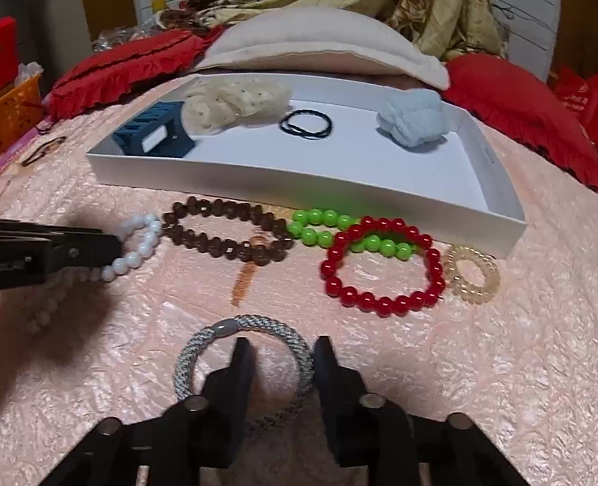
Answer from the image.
Prompt: Who is nearer to the camera, the surface at [452, 377] or the surface at [357, 237]? Tell me briefly.
Response: That's the surface at [452, 377].

Prompt: depth from camera for the surface at [185, 379]
Give it in centimeters. Tell me briefly.
Response: The surface at [185, 379] sits about 10.8 centimeters away.

Prompt: Tell me how far into the scene the surface at [198, 375] sits, measured from the camera. Give it in centimeters. Tell me briefly.
Response: Around 11.2 centimeters.

Prompt: is the camera less than 20 centimeters away from the surface at [71, 360]
True or false?
Response: true

Prompt: Give an estimate of the distance between the surface at [198, 375] and the surface at [71, 360]. Give it in centimeters. Tell me briefly.
Response: I'd say 7.4 centimeters.

Prompt: Work out how far the surface at [183, 131] is from the camera's viewpoint. Give it in centimeters. Tell me briefly.
Response: It's about 23.0 centimeters away.

Prompt: the surface at [64, 245] further than 6 centimeters from cam
True or false?
Response: true

